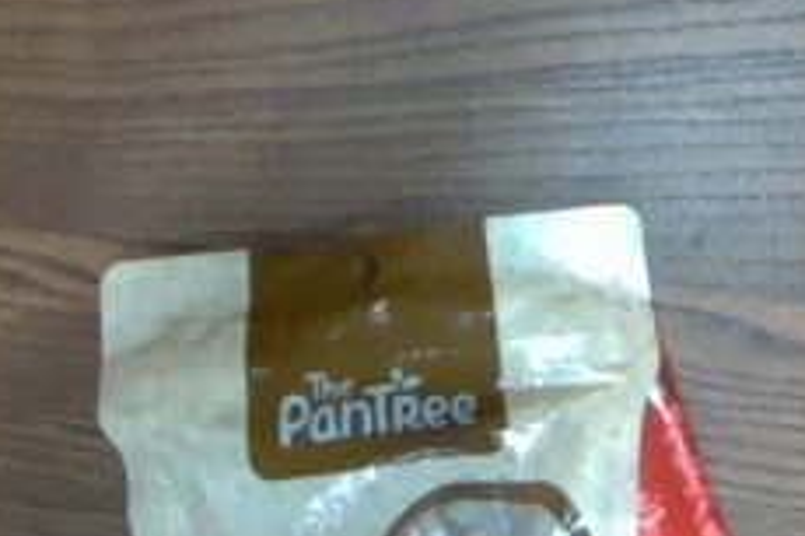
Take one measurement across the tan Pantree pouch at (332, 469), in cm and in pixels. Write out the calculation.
Real size ≈ 14.2 cm
Edge pixels: (127, 469), (635, 469)
Apparent size = 635 - 127 = 508 px
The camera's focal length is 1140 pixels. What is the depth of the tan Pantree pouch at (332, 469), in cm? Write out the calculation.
Depth = focal length · real size / apparent size = 1140 · 14.2 / 508 = 31.9 cm
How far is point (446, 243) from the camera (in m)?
0.323
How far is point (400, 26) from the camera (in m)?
0.342
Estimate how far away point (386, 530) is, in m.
0.305
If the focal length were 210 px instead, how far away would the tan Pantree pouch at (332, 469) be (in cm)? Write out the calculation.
Depth = focal length · real size / apparent size = 210 · 14.2 / 508 = 5.9 cm
